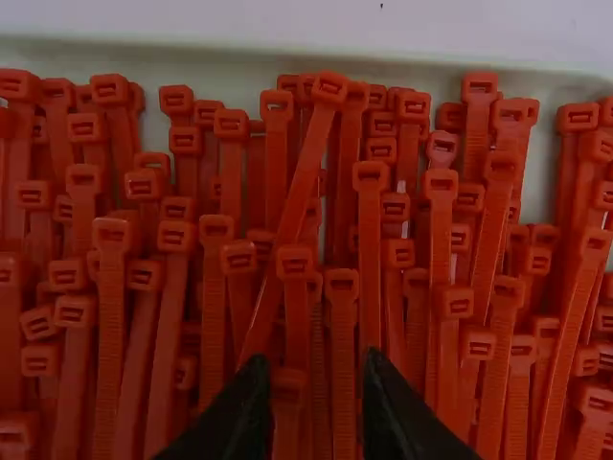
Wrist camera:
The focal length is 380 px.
Point (581, 175) appears at a camera distance of 11.2 cm.
The photo places the pale-rimmed tray at (192, 53) at a depth of 11.1 cm.
The distance from the camera to point (572, 287) is 10.4 cm.
The camera sees point (472, 217) at a depth of 10.5 cm.
As far as I can tell, point (490, 397) is 10.3 cm from the camera.
